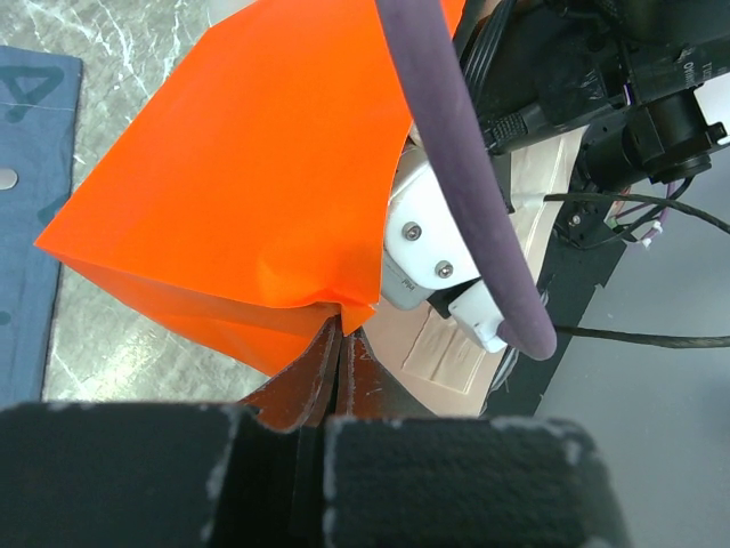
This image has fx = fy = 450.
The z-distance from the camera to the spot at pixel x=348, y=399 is 8.3 cm.
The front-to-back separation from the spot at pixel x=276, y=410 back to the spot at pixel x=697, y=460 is 41.3 cm.
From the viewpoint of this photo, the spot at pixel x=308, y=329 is 15.9 cm away.
